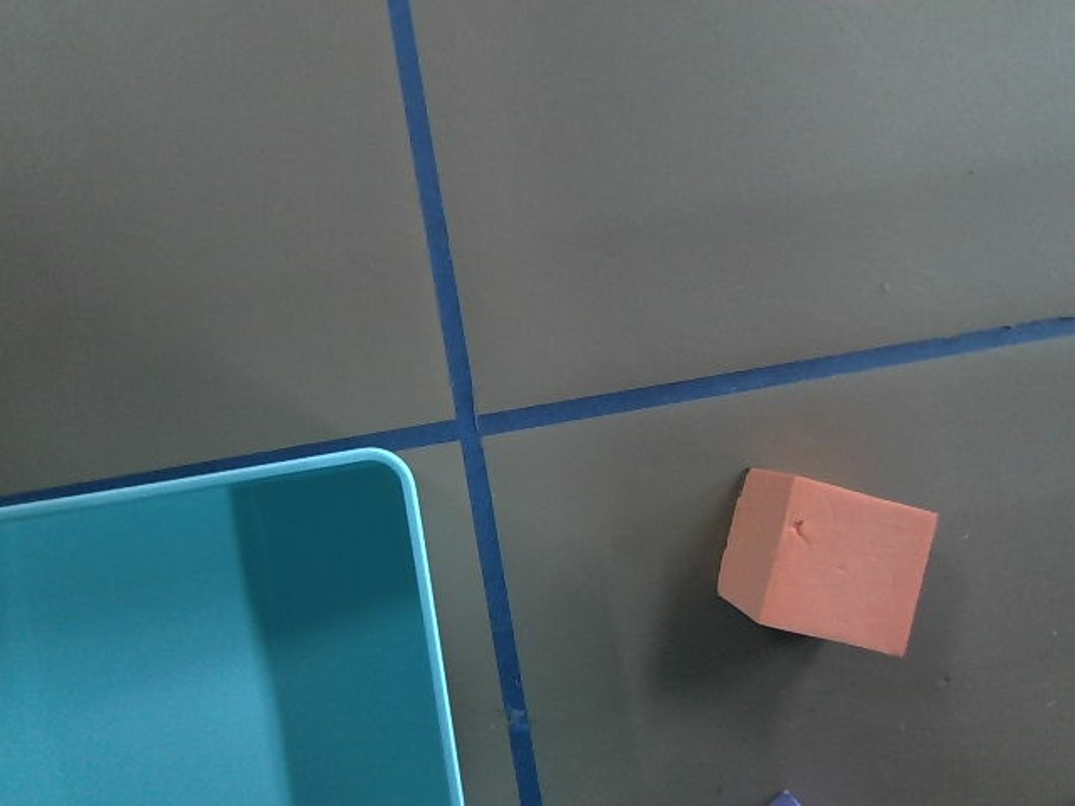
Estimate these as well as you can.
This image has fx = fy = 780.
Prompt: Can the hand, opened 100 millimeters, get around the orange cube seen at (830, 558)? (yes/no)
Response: yes

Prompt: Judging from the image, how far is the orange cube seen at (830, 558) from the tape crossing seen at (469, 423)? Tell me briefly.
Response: Close to 164 millimeters.

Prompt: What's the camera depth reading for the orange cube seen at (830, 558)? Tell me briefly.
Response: Depth: 312 millimeters.

